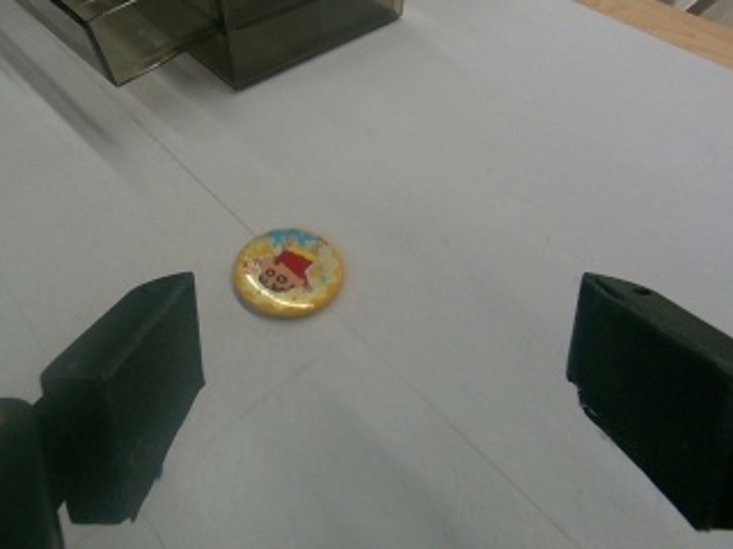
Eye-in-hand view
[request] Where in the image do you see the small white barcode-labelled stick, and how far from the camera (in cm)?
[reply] This image doesn't seem to have a small white barcode-labelled stick in it.
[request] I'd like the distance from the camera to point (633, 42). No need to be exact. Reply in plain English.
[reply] The camera is 33 cm from point (633, 42).
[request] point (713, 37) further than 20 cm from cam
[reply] Yes
